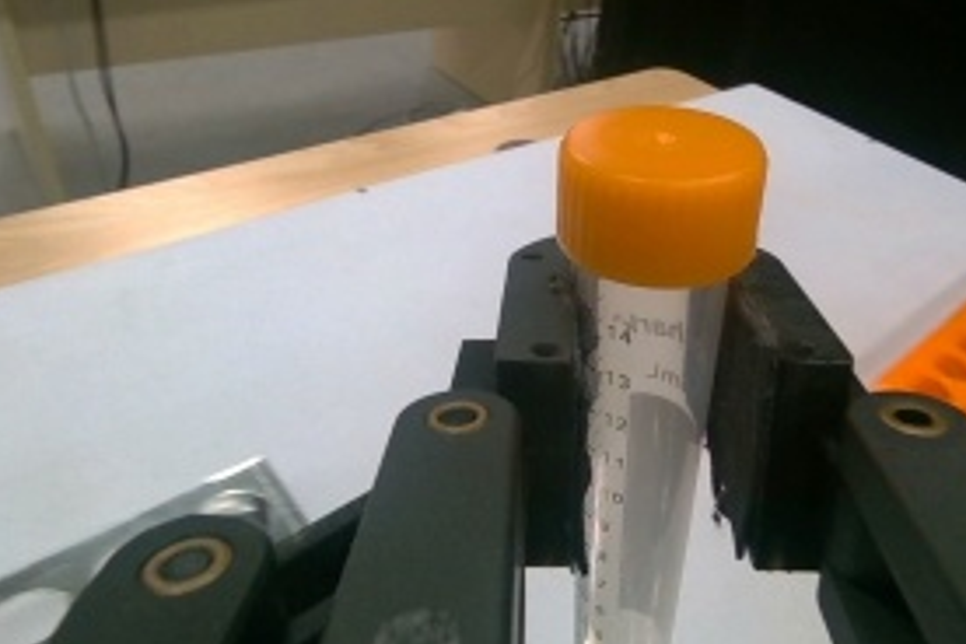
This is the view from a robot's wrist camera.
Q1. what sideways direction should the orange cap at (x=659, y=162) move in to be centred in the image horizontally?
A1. Left

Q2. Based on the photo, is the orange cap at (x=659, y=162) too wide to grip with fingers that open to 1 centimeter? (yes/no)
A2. Yes

